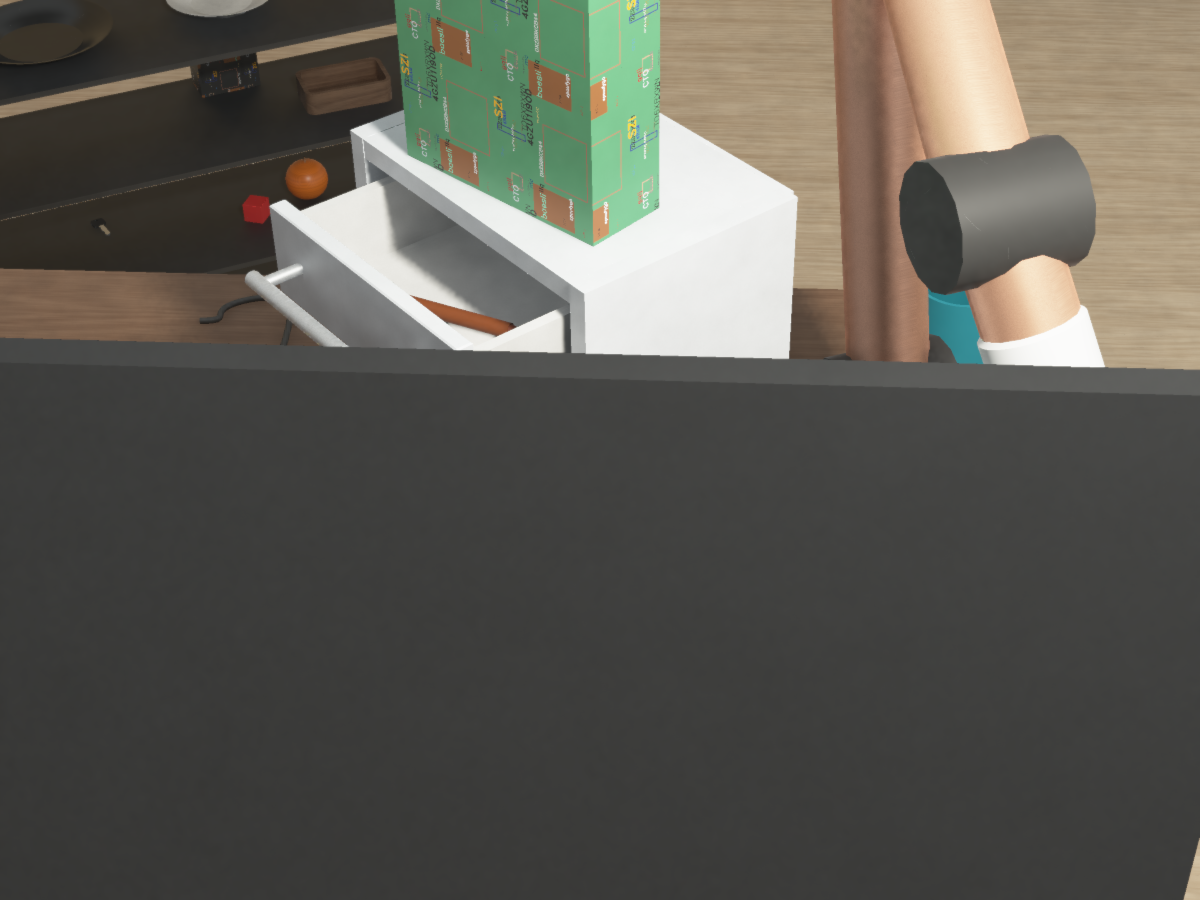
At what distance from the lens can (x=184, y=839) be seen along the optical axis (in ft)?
3.758

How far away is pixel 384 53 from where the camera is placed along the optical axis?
3232mm

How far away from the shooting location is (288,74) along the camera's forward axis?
3.180 m

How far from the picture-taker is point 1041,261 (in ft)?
3.813

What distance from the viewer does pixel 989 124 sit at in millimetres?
1169

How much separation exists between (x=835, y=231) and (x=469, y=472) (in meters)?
2.575

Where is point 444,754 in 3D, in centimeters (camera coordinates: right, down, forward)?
(-8.5, 16.6, 108.6)

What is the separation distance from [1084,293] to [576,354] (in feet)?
8.234

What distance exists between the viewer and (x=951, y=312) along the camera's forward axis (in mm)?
1635

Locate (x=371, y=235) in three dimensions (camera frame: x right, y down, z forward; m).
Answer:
(-0.154, -0.144, 1.341)

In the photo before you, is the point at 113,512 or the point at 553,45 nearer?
the point at 113,512

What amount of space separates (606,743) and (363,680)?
0.135 m

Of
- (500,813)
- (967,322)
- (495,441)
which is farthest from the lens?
(967,322)

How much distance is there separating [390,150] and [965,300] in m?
0.614

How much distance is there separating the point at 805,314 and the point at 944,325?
163mm

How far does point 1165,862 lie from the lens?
1.101 metres

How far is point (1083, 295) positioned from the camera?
3.297 meters

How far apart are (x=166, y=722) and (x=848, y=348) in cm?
61.6

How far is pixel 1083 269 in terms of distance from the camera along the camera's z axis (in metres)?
3.357

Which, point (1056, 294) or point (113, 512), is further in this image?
point (1056, 294)

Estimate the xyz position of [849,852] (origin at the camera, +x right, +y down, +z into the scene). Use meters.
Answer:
(0.139, 0.225, 1.114)

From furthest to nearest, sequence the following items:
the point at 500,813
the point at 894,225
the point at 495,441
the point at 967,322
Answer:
the point at 967,322 > the point at 894,225 > the point at 500,813 > the point at 495,441

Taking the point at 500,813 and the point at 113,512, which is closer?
the point at 113,512
